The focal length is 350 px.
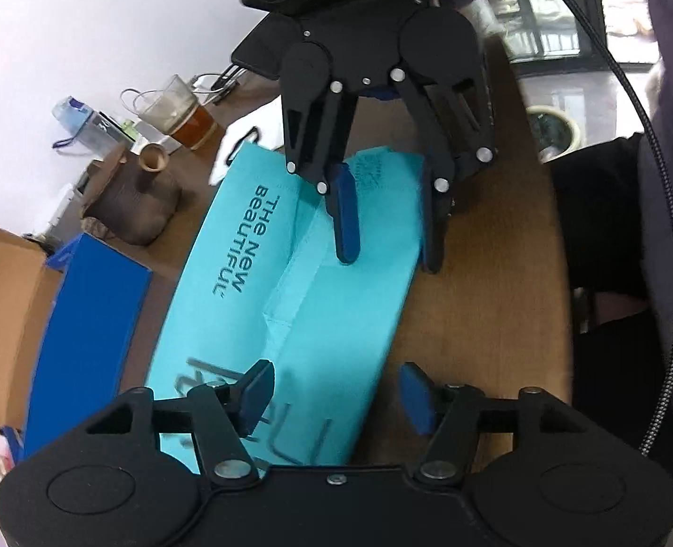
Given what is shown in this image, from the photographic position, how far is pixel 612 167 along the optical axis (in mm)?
293

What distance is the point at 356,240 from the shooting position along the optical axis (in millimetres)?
213

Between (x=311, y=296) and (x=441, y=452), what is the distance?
159 millimetres

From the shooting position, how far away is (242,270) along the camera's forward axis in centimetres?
21.8

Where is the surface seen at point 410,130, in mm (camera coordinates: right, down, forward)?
(58, -113, 257)

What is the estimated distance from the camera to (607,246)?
30.8 centimetres

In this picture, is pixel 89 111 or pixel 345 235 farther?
pixel 89 111

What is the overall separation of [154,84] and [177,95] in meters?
0.403

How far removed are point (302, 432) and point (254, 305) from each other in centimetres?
8.4

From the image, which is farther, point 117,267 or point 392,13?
point 117,267

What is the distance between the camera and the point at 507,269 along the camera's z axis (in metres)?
0.165

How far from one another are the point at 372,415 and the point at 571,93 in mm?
1388

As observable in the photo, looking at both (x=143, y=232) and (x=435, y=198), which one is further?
(x=143, y=232)

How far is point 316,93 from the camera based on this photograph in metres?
0.192

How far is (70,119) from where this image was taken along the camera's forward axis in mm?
499

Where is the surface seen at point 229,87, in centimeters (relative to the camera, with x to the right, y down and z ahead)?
(-17.8, -31.2, 50.9)

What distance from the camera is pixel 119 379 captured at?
31.3 cm

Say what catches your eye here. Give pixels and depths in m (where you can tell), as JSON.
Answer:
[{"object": "brown vase", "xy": [136, 198], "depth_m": 0.359}, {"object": "water bottle", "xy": [79, 123]}, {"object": "turquoise shopping bag", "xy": [329, 297], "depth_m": 0.209}, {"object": "glass mug", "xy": [183, 113]}, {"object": "blue box lid", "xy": [79, 344], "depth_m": 0.278}]
